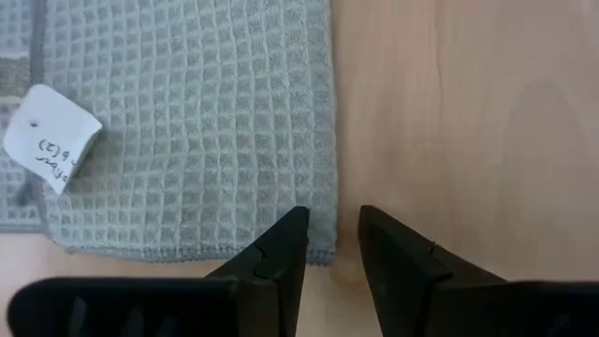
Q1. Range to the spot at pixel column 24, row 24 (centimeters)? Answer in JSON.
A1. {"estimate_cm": 14.8}

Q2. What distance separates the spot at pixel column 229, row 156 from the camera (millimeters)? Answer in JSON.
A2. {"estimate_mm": 114}

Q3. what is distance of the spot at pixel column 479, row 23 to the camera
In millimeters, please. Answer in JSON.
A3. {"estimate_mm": 103}

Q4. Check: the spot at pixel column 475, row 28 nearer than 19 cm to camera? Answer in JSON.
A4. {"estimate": true}

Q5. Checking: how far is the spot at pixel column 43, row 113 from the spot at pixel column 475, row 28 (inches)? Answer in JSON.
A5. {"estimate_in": 7.0}

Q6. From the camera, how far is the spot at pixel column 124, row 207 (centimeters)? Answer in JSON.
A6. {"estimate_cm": 12.4}

